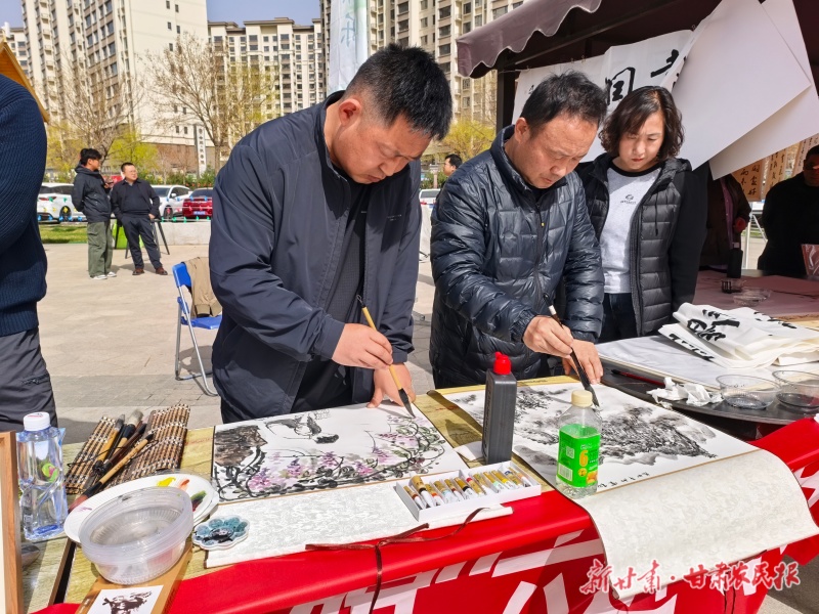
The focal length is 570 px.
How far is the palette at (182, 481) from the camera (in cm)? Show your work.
Edges: (65, 519), (218, 496)
Actual size ~ 22.4 cm
Size in the image = sqrt((218 - 65)**2 + (519 - 496)**2) = 155 px
Distance = focal length * actual size / size in the image = 570 * 22.4 / 155 = 82.4 cm
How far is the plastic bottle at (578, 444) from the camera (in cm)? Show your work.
Edges: (582, 389), (575, 499)
Actual size ~ 17.2 cm
Size in the image = sqrt((582 - 575)**2 + (499 - 389)**2) = 110 px
Distance = focal length * actual size / size in the image = 570 * 17.2 / 110 = 89.1 cm
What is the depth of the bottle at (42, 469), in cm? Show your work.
Edges: (36, 412), (46, 540)
Actual size ~ 17.9 cm
Size in the image = sqrt((46 - 36)**2 + (540 - 412)**2) = 128 px
Distance = focal length * actual size / size in the image = 570 * 17.9 / 128 = 79.7 cm
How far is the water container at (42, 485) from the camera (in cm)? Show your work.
Edges: (36, 411), (46, 540)
Actual size ~ 17.9 cm
Size in the image = sqrt((46 - 36)**2 + (540 - 411)**2) = 129 px
Distance = focal length * actual size / size in the image = 570 * 17.9 / 129 = 79.1 cm
